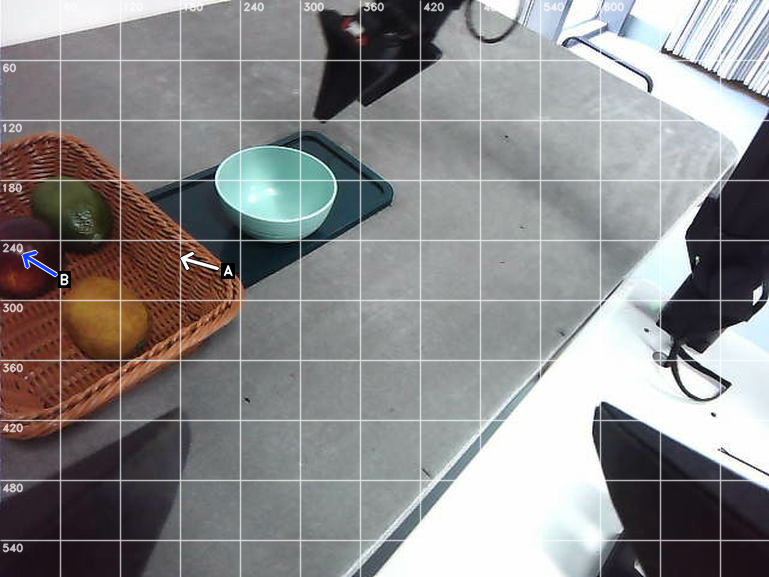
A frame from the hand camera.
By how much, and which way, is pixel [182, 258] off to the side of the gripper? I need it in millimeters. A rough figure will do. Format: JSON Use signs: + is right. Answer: {"right_mm": -184}
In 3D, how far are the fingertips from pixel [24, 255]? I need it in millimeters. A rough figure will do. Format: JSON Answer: {"result_mm": 435}
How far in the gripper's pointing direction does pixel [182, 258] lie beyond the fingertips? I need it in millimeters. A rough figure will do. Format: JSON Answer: {"result_mm": 348}
